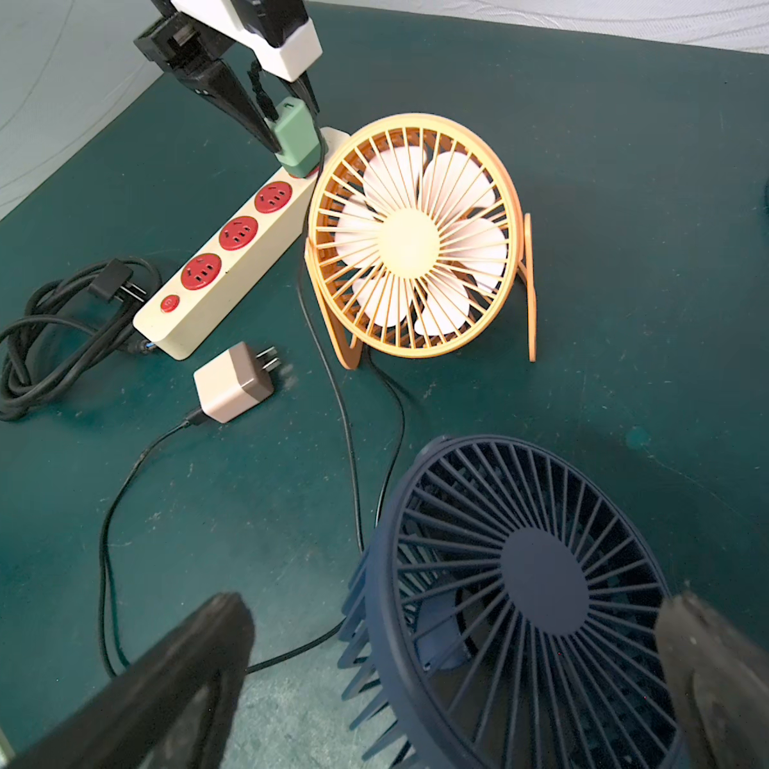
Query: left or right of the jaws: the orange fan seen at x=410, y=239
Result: Left, no doubt.
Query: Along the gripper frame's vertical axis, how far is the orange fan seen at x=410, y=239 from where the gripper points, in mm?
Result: Move 39 millimetres up.
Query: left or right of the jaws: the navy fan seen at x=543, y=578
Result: Right, no doubt.
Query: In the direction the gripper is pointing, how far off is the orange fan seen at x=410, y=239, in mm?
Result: Something like 214 millimetres.
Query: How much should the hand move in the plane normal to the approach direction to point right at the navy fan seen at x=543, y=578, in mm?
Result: Go 38 millimetres right and 50 millimetres down.
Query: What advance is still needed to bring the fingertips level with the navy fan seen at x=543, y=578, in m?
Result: Looks like 0.053 metres.
